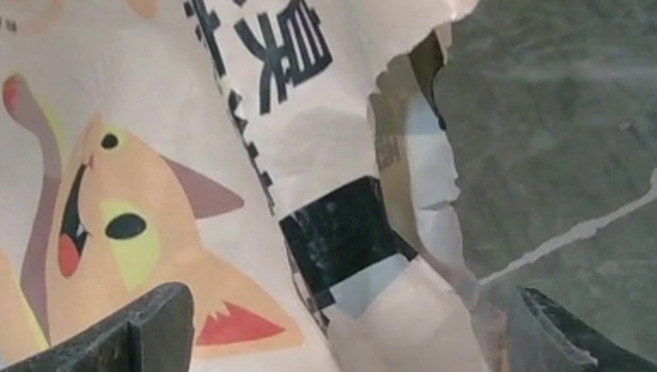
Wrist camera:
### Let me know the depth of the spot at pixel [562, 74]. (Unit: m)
Somewhere near 0.283 m.

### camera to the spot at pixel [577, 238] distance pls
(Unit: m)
Close to 0.274 m.

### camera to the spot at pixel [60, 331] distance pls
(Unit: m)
About 0.220 m.

